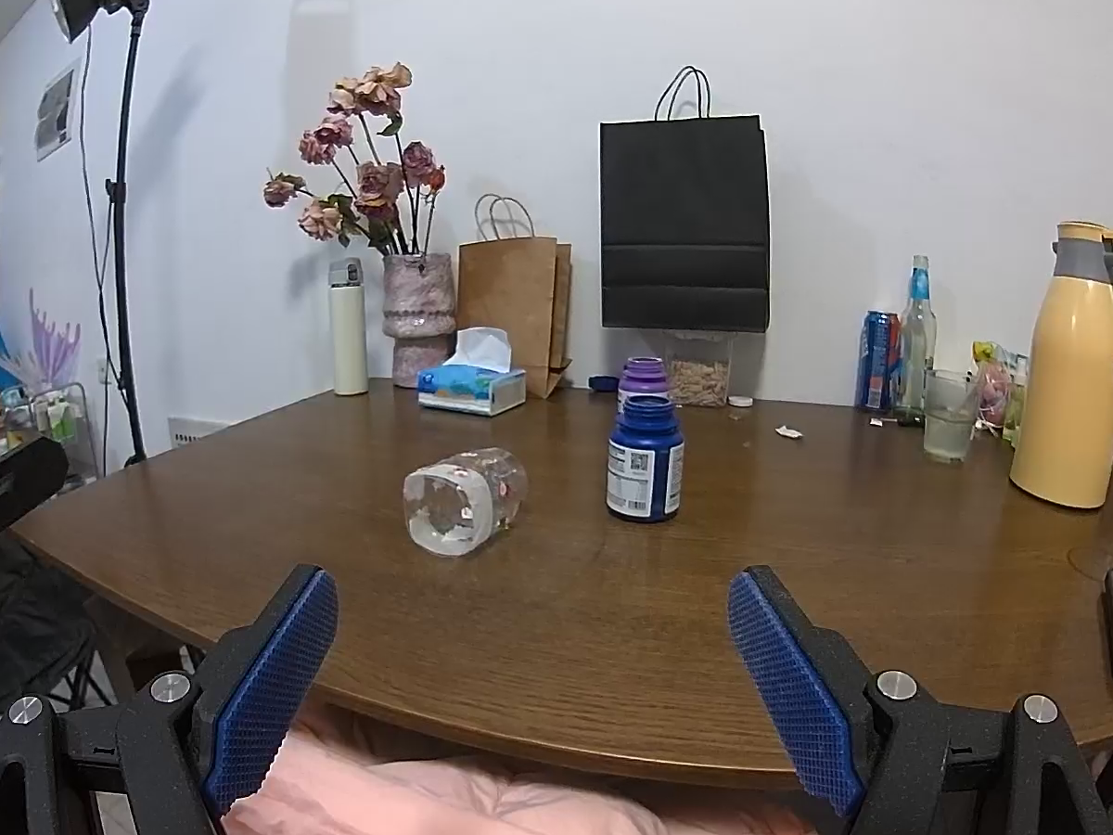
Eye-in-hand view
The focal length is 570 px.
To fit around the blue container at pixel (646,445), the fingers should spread 6cm.
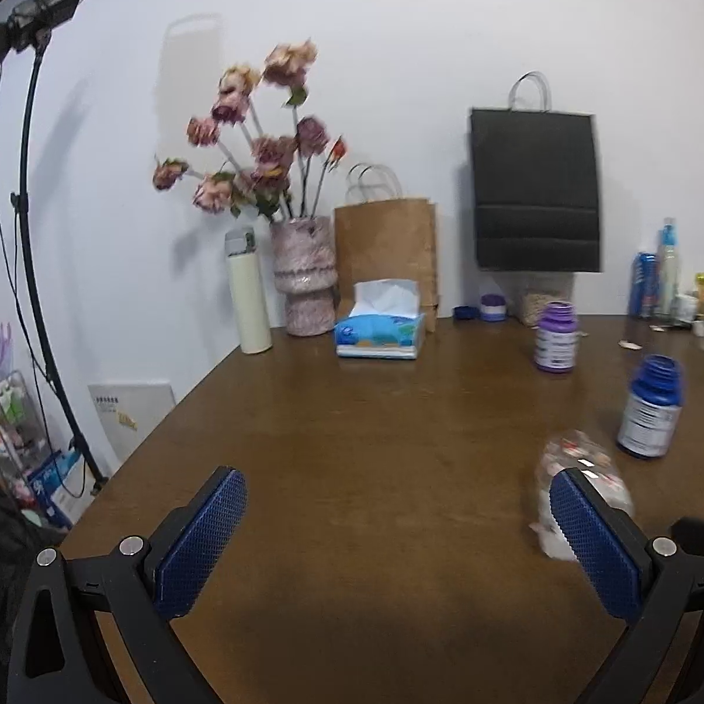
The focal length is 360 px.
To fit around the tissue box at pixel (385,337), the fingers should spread 7cm.
